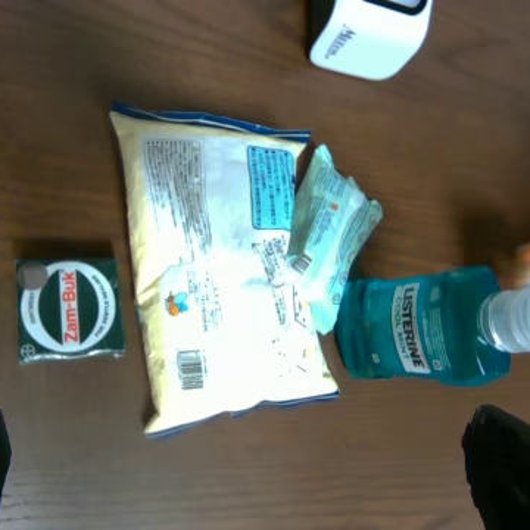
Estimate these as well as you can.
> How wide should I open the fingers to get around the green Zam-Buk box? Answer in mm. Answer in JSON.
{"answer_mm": 58}
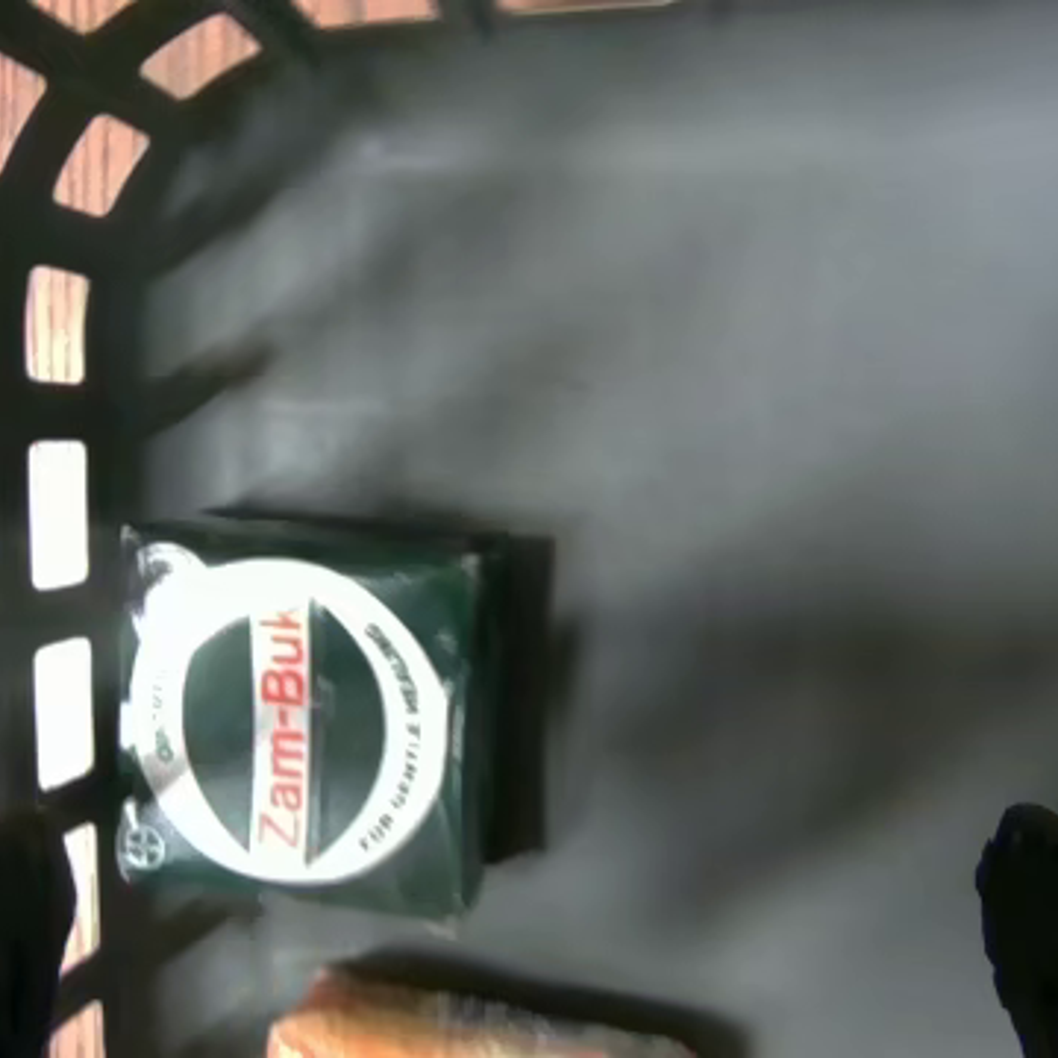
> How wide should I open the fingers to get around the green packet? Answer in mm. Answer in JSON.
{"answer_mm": 63}
